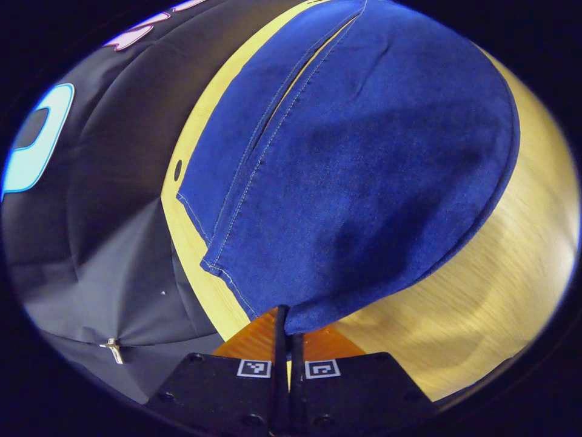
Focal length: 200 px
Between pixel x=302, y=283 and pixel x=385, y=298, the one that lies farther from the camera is pixel x=302, y=283.
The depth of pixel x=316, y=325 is 10.0 cm.
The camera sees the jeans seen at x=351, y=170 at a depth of 10.4 cm.
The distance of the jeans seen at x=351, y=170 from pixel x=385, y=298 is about 8.6 cm.
